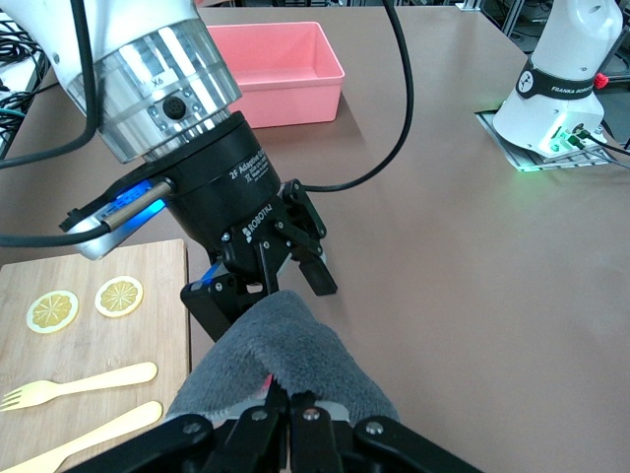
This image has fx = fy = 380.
The spot at column 384, row 62 and the grey cloth at pixel column 285, row 345: which of them is farther from the lens?
the spot at column 384, row 62
What's the spatial distance between the spot at column 114, row 24 and the grey cloth at pixel column 285, row 345?
8 inches
Taking 20 inches as the threshold, is the spot at column 495, row 162 beyond it from the camera?
yep
Give me the depth of the spot at column 507, row 90.
38 inches
